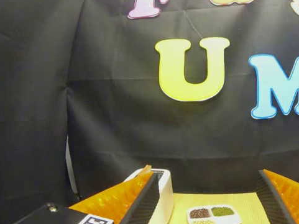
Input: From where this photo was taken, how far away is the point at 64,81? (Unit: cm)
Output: I'd estimate 96.8 centimetres.
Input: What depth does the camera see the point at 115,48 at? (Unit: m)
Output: 0.928 metres or so.
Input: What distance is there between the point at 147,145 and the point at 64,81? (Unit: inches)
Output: Around 21.7 inches.
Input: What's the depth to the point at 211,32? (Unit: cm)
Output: Roughly 81.0 centimetres.
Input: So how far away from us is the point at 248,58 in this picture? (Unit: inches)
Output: That's 29.6 inches.
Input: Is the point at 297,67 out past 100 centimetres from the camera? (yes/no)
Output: no
